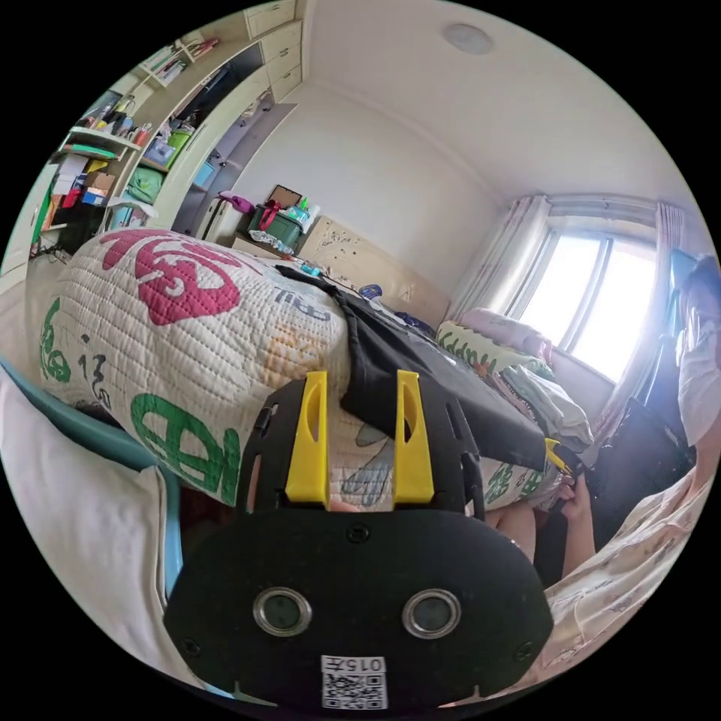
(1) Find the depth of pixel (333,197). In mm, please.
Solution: About 3748 millimeters from the camera.
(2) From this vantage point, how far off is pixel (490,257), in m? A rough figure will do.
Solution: Its depth is about 4.21 meters.
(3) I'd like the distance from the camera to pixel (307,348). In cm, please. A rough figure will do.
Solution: Close to 42 centimeters.
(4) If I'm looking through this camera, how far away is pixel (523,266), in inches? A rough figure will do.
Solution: Roughly 143 inches.
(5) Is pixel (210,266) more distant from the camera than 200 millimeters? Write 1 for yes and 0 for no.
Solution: 1
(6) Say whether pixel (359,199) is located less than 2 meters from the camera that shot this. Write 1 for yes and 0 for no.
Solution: 0
